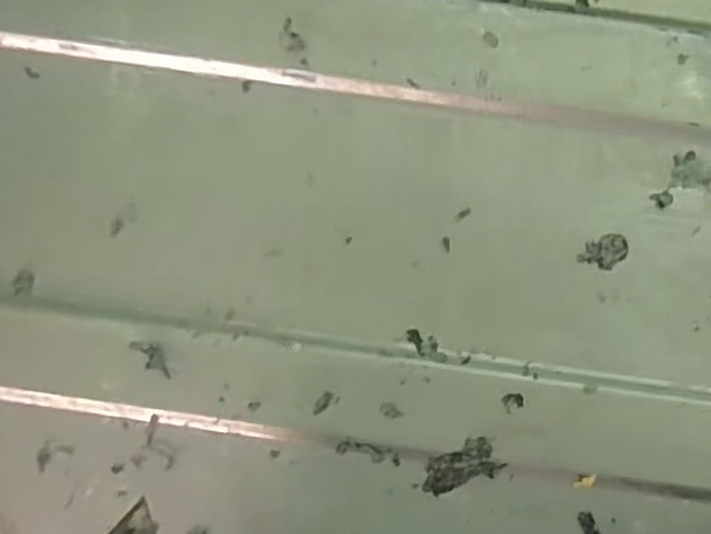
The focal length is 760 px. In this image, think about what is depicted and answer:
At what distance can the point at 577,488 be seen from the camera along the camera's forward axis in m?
0.317

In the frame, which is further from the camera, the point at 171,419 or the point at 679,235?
the point at 171,419

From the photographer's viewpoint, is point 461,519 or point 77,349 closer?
point 461,519

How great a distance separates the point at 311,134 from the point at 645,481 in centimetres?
21.3

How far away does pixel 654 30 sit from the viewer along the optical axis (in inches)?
12.46

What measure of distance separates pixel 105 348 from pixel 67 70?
0.401 feet

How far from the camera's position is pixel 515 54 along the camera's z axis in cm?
32.9

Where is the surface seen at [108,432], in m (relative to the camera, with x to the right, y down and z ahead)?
(-0.110, 0.079, 0.374)

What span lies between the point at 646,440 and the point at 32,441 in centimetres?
28.3

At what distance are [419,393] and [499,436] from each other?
0.041m

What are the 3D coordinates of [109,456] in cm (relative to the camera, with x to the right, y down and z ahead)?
(-11.0, 9.0, 37.5)

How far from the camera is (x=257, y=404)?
1.162 ft

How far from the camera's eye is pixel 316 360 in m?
0.348

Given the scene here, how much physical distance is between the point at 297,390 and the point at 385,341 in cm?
4.5

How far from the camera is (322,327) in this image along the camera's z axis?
13.75 inches

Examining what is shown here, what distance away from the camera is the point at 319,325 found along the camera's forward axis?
13.76 inches

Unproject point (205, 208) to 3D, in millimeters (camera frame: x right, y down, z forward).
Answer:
(-63, -23, 367)

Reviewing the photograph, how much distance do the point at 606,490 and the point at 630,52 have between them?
190 mm

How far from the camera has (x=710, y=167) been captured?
0.310 m

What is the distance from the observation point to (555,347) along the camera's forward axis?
324mm
